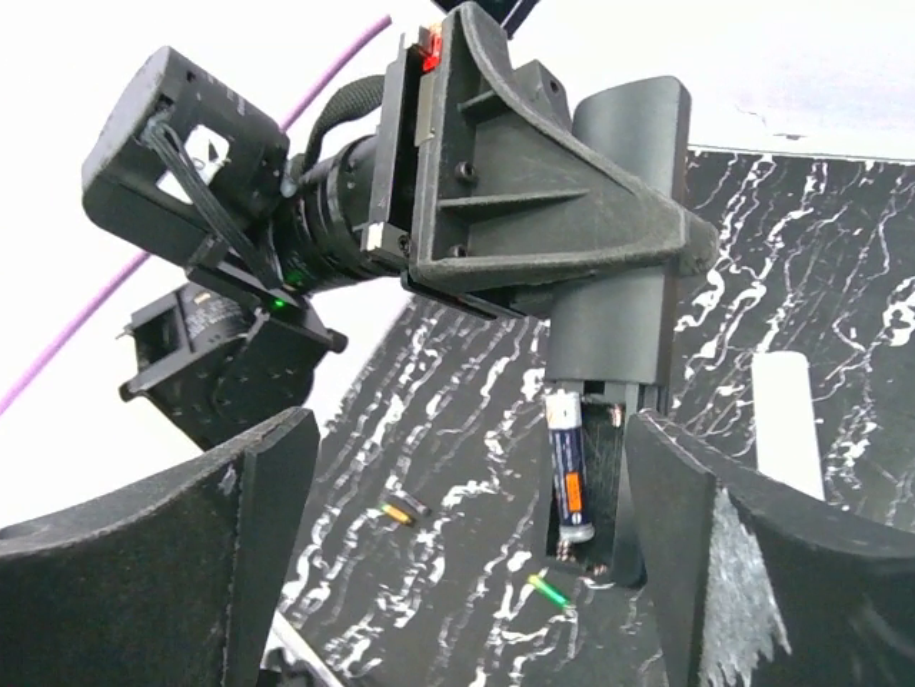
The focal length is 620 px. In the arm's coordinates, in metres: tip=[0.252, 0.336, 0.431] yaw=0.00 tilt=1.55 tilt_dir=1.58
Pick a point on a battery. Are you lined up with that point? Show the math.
Battery: pixel (564, 407)
Going straight down, the gripper lands at: (549, 496)
Gap right in the image: about 0.012 m
Gap up in the image: about 0.020 m
Image right, in the arm's axes = (cos(yaw), sin(yaw)) = (cos(0.00), sin(0.00)) = (1.000, 0.000)
Image up, in the arm's axes = (-sin(yaw), cos(yaw)) = (0.000, 1.000)
Move = gap right * image right + gap up * image up = 0.012 * (1.000, 0.000) + 0.020 * (0.000, 1.000) = (0.012, 0.020) m
Target = tip + move = (0.252, 0.336) + (0.012, 0.020) = (0.264, 0.356) m
Distance to move = sqrt(0.012^2 + 0.020^2) = 0.023 m
Lined up (within 0.02 m)? 0.023 >= 0.02, so no
